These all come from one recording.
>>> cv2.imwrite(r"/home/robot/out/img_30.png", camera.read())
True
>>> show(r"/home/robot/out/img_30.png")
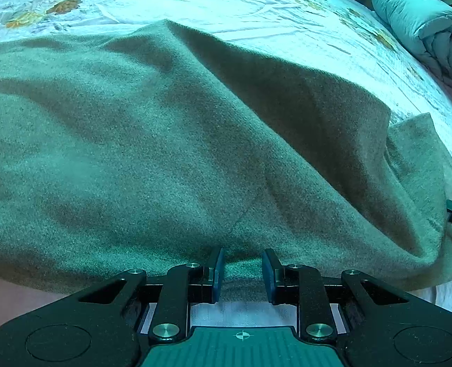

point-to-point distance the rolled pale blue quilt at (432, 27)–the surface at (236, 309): 112 centimetres
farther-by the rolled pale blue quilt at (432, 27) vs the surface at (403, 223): 42 centimetres
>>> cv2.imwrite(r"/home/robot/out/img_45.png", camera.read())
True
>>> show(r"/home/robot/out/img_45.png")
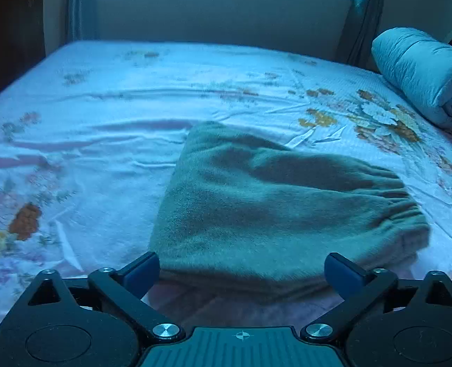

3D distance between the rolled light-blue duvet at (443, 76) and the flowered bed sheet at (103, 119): 99 centimetres
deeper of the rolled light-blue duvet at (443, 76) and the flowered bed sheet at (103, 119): The rolled light-blue duvet
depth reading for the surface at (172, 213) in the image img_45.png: 27 centimetres
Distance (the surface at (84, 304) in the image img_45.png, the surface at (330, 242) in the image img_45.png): 24 centimetres
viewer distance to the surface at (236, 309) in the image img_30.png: 14 centimetres
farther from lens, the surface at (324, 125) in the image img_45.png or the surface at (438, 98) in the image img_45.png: The surface at (438, 98) in the image img_45.png
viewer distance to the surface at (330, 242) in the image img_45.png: 26 centimetres
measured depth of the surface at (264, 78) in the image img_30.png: 21 centimetres
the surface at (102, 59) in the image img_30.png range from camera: 19 centimetres
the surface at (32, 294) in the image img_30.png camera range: 10 centimetres
